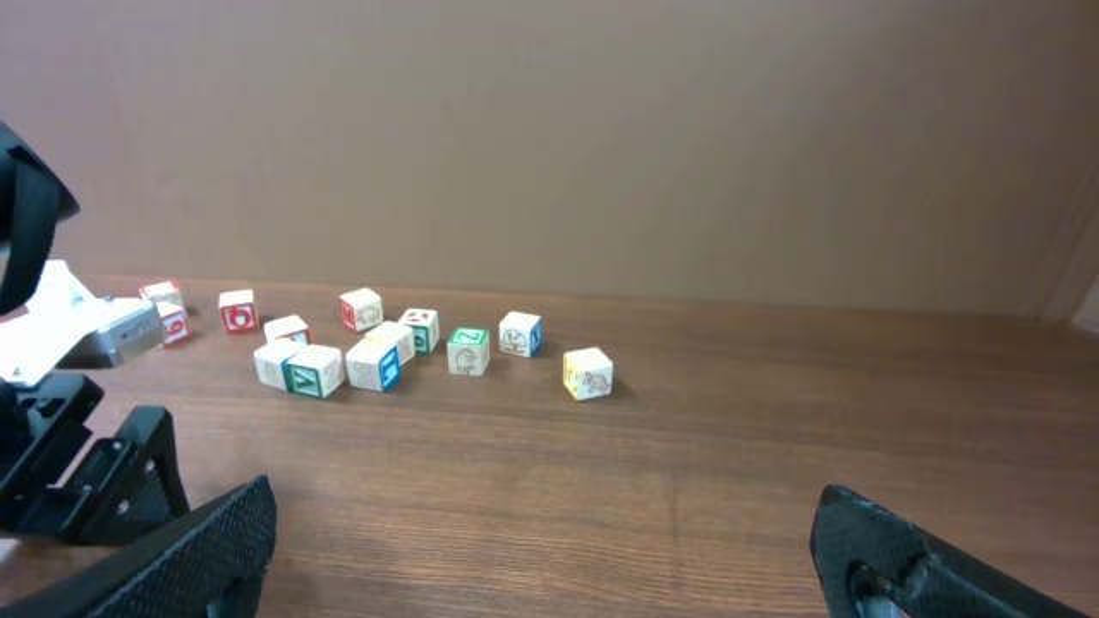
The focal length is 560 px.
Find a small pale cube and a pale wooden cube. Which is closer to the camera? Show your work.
Small pale cube: pixel (589, 368), depth ~ 44.2 cm
Pale wooden cube: pixel (521, 325), depth ~ 50.3 cm
Compare the depths: 44.2 < 50.3
Closer: small pale cube
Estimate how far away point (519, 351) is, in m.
0.510
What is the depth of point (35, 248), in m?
0.226
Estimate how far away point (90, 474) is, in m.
0.247
